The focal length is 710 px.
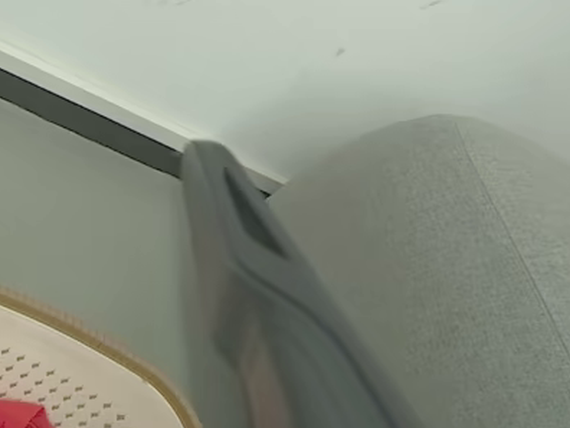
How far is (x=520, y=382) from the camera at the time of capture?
1.803 feet

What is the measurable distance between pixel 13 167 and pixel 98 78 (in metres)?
0.14

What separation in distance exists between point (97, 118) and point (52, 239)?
0.522 ft

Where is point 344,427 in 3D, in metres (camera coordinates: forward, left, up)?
(0.077, -0.005, -0.021)

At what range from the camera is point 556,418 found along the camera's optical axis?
533 millimetres

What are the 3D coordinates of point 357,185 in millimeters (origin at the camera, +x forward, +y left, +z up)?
(692, -63, 28)

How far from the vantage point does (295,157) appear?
891 mm

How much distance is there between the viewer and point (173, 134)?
31.72 inches

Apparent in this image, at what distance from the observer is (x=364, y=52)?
79.0 centimetres

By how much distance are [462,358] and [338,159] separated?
0.23 meters

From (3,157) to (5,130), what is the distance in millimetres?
38

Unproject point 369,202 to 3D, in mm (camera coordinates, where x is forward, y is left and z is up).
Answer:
(676, -70, 12)

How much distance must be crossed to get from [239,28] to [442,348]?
0.36m

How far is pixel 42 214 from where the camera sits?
2.299 ft

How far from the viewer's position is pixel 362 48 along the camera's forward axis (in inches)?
30.94

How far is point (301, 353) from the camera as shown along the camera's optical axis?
8.4 centimetres

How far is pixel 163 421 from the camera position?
0.51 metres
